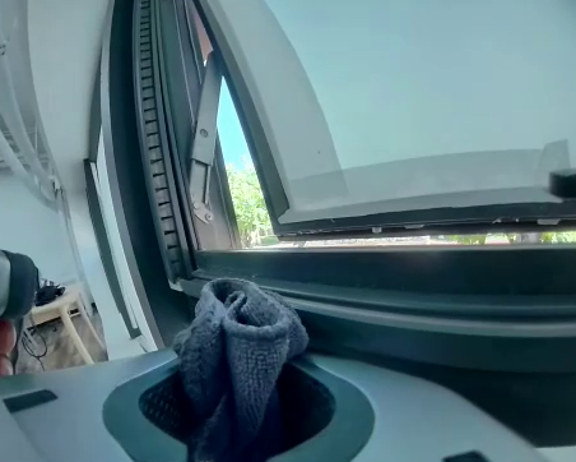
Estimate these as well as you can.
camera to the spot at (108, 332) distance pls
Around 133.3 centimetres.

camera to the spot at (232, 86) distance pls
Around 23.8 centimetres.

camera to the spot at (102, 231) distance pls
Around 139.1 centimetres.

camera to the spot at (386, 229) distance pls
Around 21.5 centimetres.

